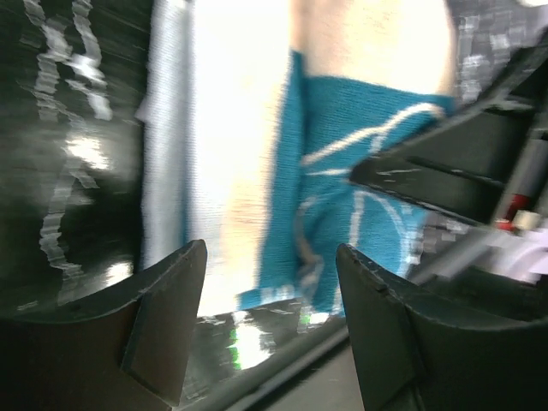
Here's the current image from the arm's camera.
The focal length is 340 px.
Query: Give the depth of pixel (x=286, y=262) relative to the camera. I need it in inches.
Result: 8.2 in
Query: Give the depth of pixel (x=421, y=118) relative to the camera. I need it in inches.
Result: 6.9 in
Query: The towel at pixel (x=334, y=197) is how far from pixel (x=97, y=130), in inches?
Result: 4.9 in
